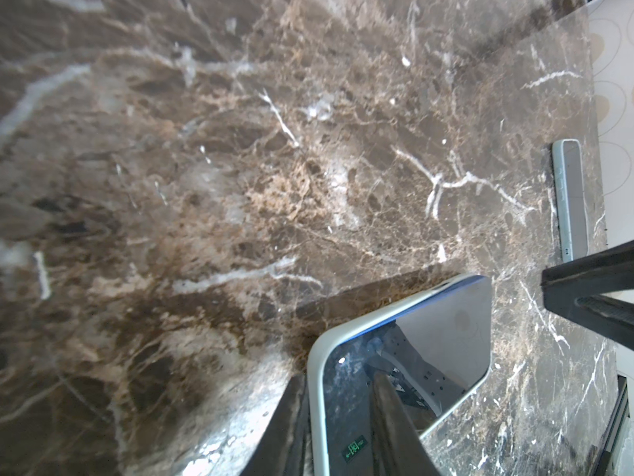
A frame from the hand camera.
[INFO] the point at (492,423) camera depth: 20.8cm
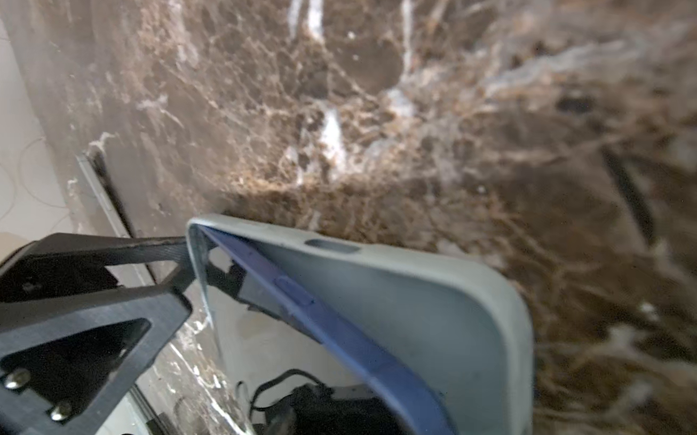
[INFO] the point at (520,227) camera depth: 6.8cm
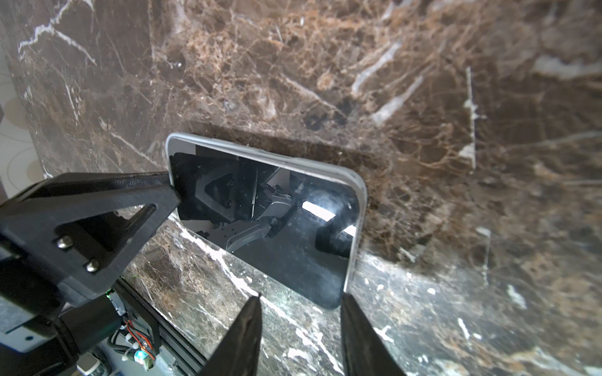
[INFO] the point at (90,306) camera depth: 30.4cm
